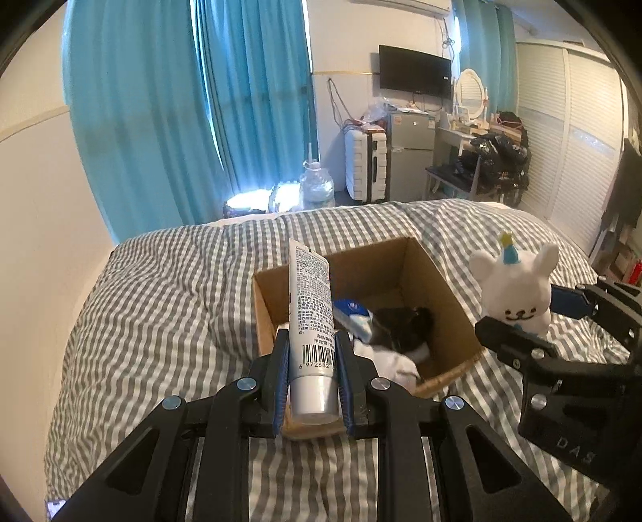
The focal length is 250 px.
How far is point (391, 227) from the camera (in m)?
0.483
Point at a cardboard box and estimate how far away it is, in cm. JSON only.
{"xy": [393, 272], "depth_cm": 35.9}
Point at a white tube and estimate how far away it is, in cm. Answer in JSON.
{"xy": [313, 370], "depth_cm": 9.6}
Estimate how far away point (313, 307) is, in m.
0.121
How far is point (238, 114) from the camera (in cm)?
178.2
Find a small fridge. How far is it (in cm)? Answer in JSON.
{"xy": [411, 133], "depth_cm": 160.9}
